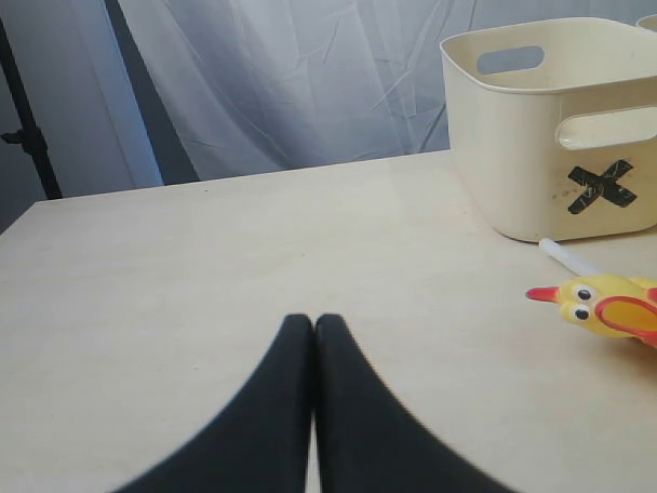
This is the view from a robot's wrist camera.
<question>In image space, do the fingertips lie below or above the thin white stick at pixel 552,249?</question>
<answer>below</answer>
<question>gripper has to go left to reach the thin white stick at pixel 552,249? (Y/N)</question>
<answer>N</answer>
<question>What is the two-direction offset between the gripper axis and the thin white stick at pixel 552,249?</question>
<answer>20.4 cm right / 11.9 cm down</answer>
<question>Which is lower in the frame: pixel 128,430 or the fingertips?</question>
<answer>pixel 128,430</answer>
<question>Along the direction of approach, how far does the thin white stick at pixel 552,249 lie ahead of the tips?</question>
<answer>about 31.3 cm</answer>
